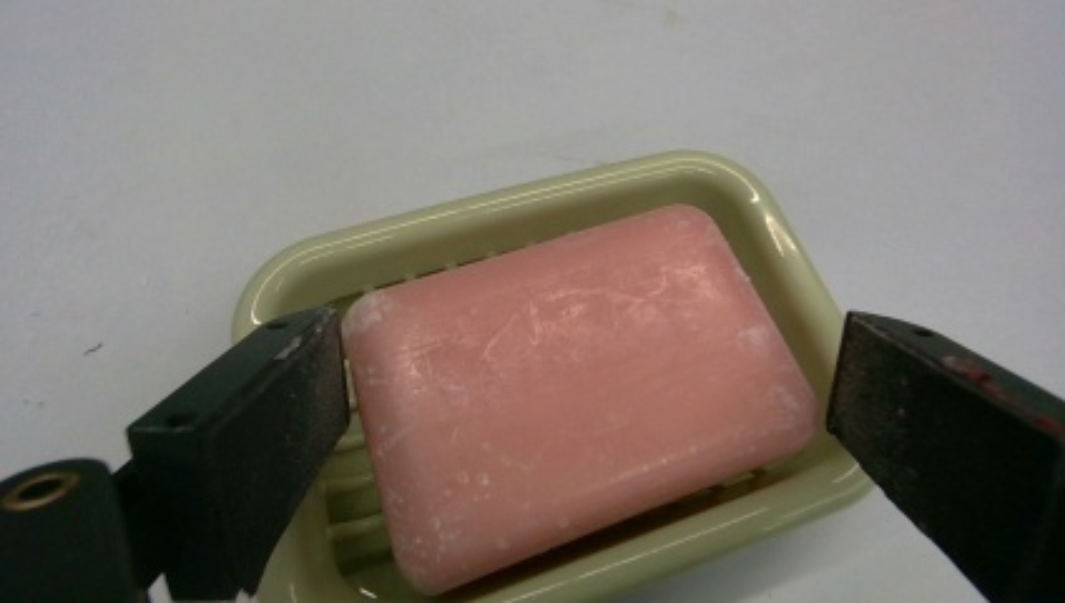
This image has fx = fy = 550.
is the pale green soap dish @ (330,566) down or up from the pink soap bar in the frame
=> down
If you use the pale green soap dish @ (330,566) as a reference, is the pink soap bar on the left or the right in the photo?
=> right
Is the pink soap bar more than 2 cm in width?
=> Yes.
